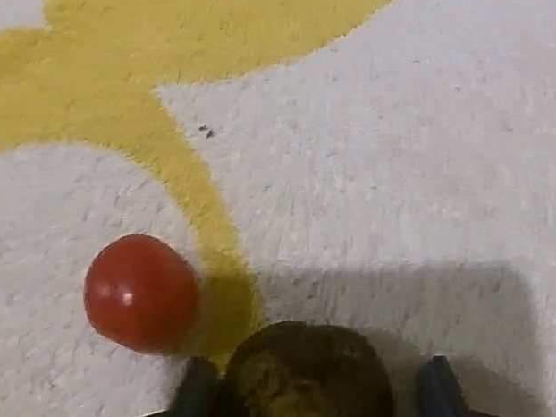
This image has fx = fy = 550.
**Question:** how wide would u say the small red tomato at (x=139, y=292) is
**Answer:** 2.8 cm

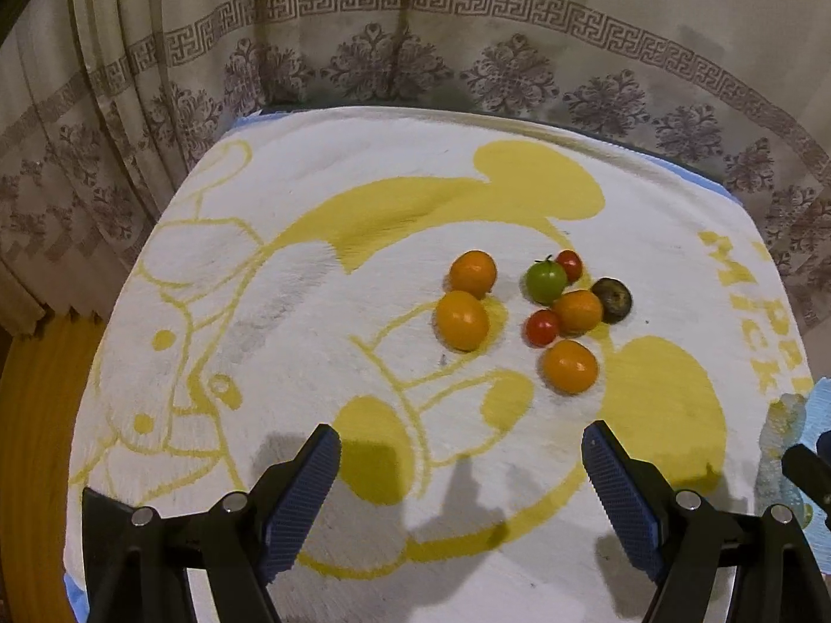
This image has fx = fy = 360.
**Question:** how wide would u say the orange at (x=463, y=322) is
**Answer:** 4.2 cm

